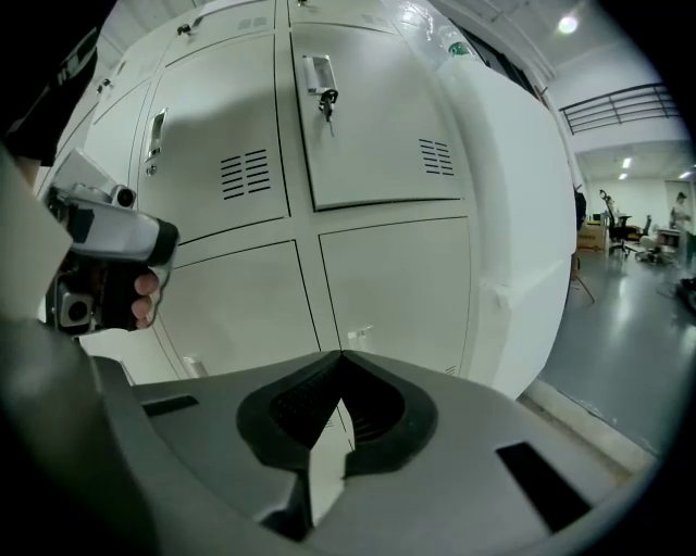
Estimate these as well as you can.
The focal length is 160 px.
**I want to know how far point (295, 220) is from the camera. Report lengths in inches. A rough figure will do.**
Roughly 8 inches from the viewpoint.

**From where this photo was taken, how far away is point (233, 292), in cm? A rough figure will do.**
Point (233, 292) sits about 20 centimetres away.

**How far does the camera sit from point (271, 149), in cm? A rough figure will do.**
Somewhere near 18 centimetres.

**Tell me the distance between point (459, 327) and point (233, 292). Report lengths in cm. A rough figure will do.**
It's about 40 centimetres.

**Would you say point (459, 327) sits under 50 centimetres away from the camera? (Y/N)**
Y

